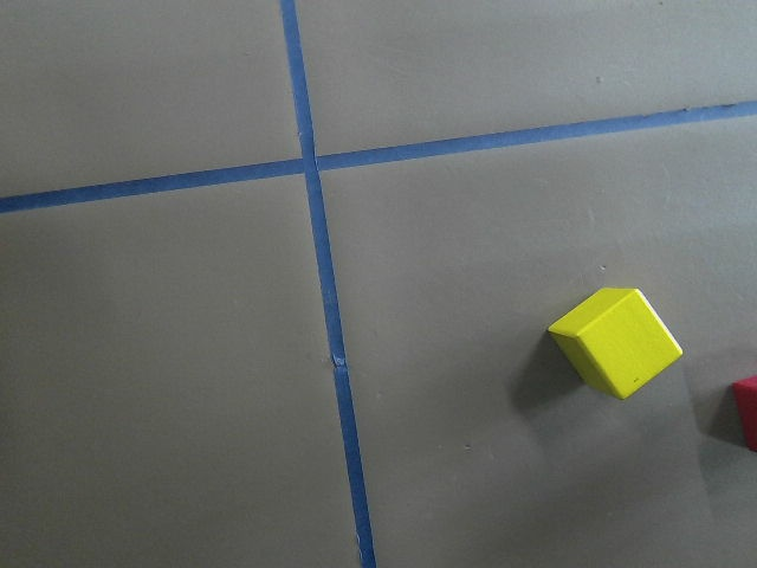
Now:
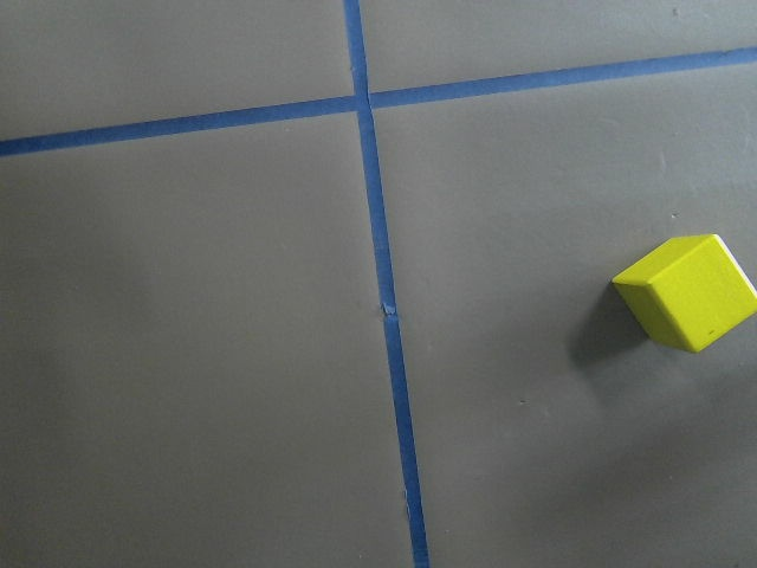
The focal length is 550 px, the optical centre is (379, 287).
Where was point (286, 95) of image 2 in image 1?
[237, 158]
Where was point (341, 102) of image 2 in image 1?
[289, 165]
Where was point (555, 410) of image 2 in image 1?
[498, 453]
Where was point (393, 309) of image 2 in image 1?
[342, 360]
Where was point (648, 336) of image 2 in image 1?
[583, 381]
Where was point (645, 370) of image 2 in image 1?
[581, 413]
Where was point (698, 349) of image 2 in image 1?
[625, 396]
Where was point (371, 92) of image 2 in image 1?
[318, 155]
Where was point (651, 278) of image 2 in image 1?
[579, 330]
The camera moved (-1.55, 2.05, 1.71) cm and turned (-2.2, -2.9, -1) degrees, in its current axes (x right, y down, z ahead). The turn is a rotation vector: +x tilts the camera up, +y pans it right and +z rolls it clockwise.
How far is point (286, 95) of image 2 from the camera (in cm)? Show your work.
In image 1: (237, 158)
Lens distortion: small
Corrected for the turn = (237, 158) rotated by (2.2, 2.9, 1) degrees = (268, 135)
Disparity in y = 135 - 95 = 40 px
Pixels from centre = 135 - 287 = -152 px
Depth = (focal length · move down - pixels from centre · move ahead) / disparity = (550 · 2.05 - (-152) · 1.71) / 40 = (1127.5 - (-259.92)) / 40 = 1387.42 / 40 = 34.7 cm
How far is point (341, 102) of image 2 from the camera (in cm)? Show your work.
In image 1: (289, 165)
Lens distortion: small
Corrected for the turn = (289, 165) rotated by (2.2, 2.9, 1) degrees = (319, 142)
Disparity in y = 142 - 102 = 40 px
Pixels from centre = 142 - 287 = -145 px
Depth = (focal length · move down - pixels from centre · move ahead) / disparity = (550 · 2.05 - (-145) · 1.71) / 40 = (1127.5 - (-247.95)) / 40 = 1375.45 / 40 = 34.4 cm
